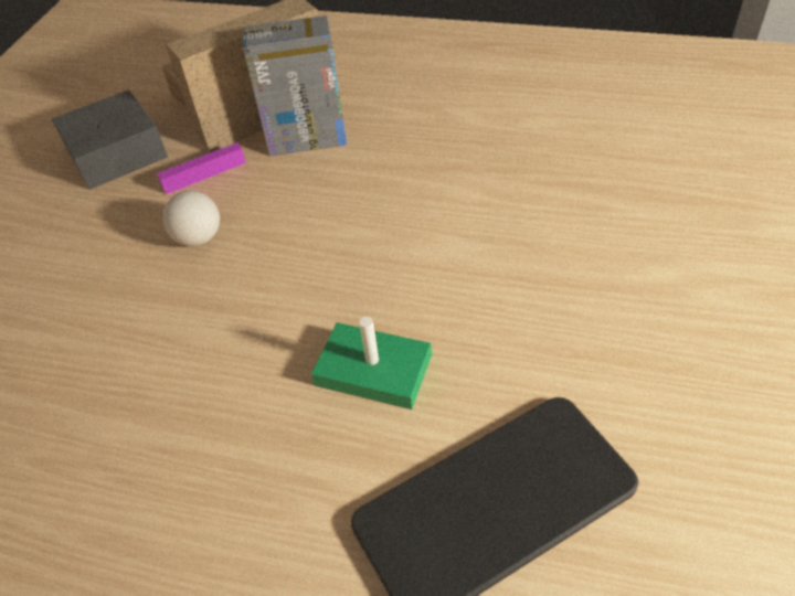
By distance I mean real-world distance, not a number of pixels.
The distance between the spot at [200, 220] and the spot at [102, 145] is 13.1 cm.
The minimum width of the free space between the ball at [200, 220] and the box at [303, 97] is 8.2 cm.
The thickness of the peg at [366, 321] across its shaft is 0.8 cm.
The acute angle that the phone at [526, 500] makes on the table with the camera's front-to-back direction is 64 degrees.
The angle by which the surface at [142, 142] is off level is 90 degrees.
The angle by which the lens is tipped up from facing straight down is 41 degrees.
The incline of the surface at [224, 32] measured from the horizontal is 0 degrees.
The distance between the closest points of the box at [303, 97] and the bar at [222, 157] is 2.0 cm.
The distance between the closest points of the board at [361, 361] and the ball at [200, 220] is 12.7 cm.
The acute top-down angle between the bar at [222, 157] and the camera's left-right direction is 30 degrees.
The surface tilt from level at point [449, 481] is 0 degrees.
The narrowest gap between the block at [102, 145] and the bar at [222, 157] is 3.5 cm.
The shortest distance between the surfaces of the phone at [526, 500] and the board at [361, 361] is 4.0 cm.
